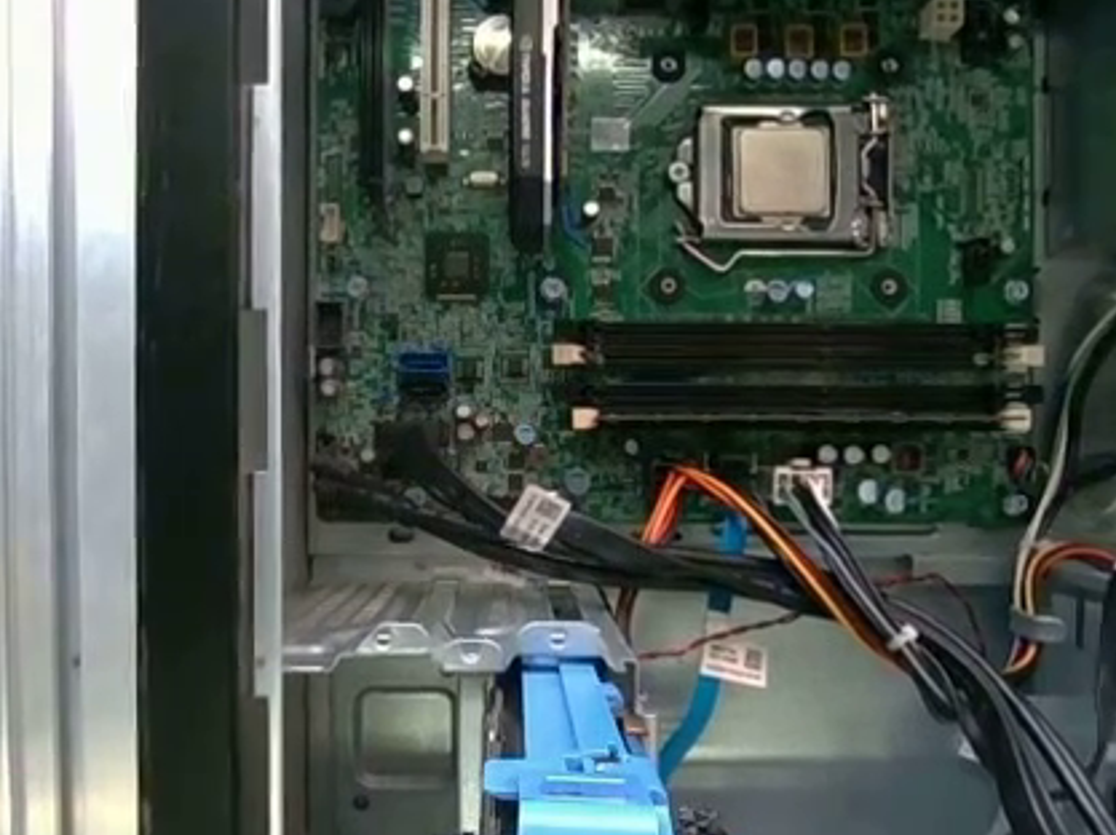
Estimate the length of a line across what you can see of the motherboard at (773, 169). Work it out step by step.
Actual span ~ 24.4 cm
Edge pixels: (317, 169), (1037, 169)
Apparent span = 1037 - 317 = 720 px
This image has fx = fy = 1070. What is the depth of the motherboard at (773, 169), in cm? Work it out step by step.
Distance = focal length * actual span / apparent span = 1070 * 24.4 / 720 = 36.3 cm
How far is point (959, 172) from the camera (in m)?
0.356
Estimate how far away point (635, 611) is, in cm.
31.9
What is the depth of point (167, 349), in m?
0.202
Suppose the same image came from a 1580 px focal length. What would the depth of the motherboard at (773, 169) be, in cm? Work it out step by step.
Distance = focal length * actual span / apparent span = 1580 * 24.4 / 720 = 53.5 cm
